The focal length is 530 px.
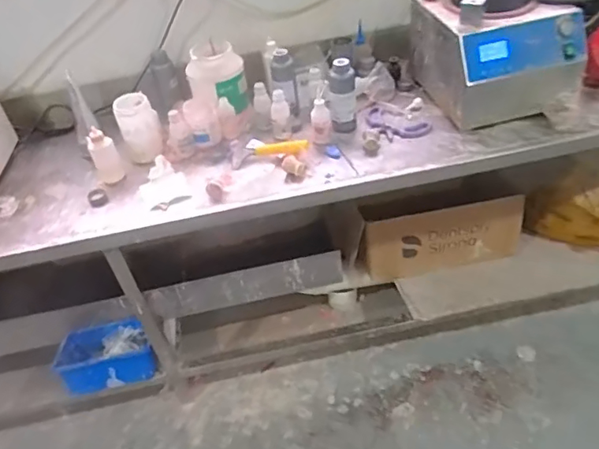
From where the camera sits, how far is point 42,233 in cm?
127.7

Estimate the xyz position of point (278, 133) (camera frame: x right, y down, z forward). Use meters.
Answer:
(-0.056, -0.242, 1.403)

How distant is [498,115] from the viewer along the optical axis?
1.352m

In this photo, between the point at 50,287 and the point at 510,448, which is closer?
the point at 510,448

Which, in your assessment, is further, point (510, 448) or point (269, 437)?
point (269, 437)

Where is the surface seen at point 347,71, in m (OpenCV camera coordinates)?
(0.121, -0.389, 1.340)

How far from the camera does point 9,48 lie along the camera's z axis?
60.15 inches

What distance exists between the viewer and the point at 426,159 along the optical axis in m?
1.289

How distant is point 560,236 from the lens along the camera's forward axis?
1.655 metres

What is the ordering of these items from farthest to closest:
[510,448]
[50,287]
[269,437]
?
[50,287] → [269,437] → [510,448]

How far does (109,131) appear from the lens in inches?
61.58

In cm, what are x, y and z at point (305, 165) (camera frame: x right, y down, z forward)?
(1.4, -14.6, 129.5)

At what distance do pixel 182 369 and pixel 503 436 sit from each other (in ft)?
3.100

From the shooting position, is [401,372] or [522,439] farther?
[401,372]

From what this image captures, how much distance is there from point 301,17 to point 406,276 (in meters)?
0.879

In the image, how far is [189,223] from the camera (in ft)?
4.248

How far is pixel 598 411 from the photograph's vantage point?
1.505 meters

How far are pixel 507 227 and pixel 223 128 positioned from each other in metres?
0.950

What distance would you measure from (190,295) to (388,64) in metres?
0.922

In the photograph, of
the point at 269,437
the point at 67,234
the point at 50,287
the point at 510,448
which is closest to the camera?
the point at 67,234

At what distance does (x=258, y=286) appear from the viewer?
5.476 feet

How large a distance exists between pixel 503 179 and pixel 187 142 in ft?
3.069

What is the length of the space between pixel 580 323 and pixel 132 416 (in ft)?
4.687
